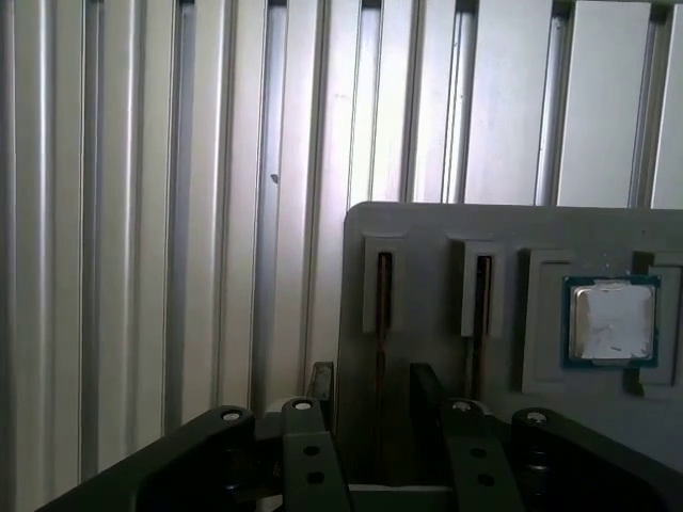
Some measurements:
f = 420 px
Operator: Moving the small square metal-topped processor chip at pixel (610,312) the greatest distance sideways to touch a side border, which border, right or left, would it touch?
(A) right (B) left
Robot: B
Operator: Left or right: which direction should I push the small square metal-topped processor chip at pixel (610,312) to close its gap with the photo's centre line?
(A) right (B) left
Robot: B
